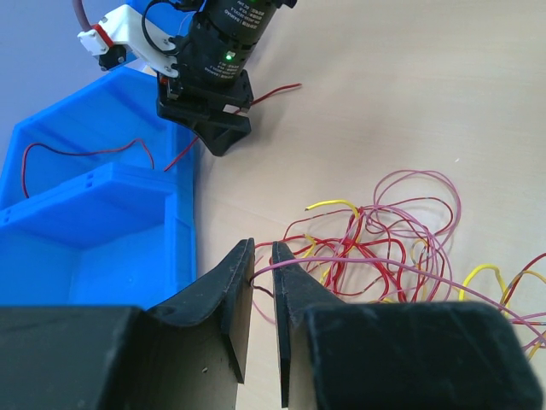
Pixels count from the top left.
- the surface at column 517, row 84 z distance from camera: 12 inches
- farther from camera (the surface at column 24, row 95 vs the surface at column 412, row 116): the surface at column 24, row 95
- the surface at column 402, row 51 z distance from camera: 15 inches
